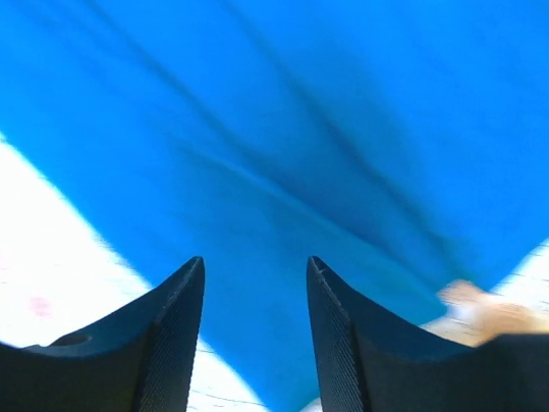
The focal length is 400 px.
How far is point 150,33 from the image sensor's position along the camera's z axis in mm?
190

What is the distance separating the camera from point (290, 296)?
0.22 metres

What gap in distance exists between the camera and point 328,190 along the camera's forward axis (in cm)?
20.1

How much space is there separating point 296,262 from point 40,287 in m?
0.15

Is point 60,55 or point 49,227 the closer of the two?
point 60,55

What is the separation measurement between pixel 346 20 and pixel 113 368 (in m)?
0.17

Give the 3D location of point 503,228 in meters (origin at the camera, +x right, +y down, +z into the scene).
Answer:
(0.109, 0.011, 0.193)

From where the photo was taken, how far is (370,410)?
6.7 cm

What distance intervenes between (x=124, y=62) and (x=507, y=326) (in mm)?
238

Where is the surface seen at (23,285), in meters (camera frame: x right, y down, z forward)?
(-0.151, 0.048, 0.233)

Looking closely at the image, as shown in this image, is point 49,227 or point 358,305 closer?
point 358,305

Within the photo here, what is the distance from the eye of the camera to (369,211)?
0.20 meters

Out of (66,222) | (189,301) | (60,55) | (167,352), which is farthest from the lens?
(66,222)

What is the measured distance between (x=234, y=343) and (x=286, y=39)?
6.39 inches

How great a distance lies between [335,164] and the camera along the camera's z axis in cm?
19.8

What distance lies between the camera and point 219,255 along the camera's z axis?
0.703 feet

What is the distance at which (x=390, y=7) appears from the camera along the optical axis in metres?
0.18

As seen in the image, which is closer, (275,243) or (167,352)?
(167,352)

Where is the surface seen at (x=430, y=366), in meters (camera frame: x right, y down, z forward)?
(0.017, 0.017, 0.043)

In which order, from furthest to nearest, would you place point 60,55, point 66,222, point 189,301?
1. point 66,222
2. point 60,55
3. point 189,301

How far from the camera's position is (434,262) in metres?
0.20

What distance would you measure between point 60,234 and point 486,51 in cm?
23.5

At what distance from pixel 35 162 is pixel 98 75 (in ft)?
0.20
